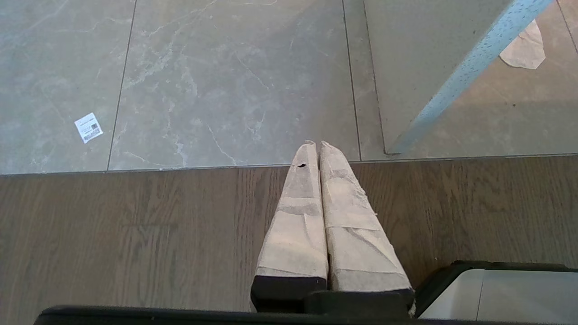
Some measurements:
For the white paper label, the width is 2.1 inches.
